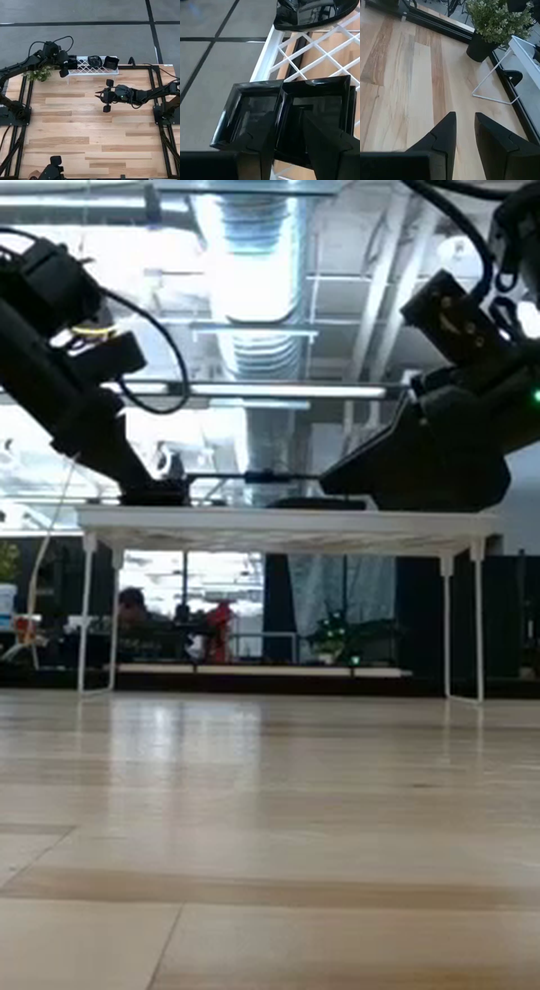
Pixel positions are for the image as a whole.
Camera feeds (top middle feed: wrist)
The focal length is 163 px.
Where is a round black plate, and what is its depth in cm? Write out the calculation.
Pixel: (314, 12)
Opposite edges: (275, 16), (346, 16)
Size in pixels = 346 - 275 = 71 px
Physical size ≈ 7.7 cm
Distance from the camera = focal length · physical size / size in pixels = 163 · 7.7 / 71 = 17.7 cm
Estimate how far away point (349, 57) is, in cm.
33.2
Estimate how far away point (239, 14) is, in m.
2.027
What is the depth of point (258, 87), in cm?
13.6
